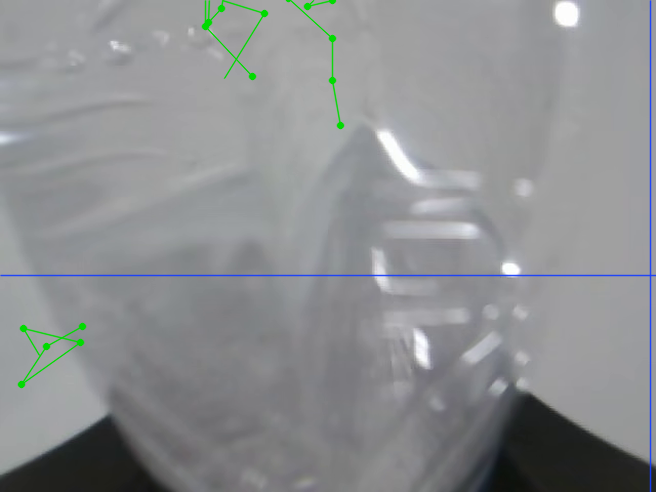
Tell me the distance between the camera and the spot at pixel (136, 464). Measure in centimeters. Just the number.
6.4
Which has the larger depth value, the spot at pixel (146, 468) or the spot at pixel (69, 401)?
spot at pixel (69, 401)
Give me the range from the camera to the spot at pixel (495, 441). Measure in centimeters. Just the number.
7.0
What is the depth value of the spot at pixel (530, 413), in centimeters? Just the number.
7.7
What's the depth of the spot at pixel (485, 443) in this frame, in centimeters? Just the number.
7.0
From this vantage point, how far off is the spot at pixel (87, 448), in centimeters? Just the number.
6.9
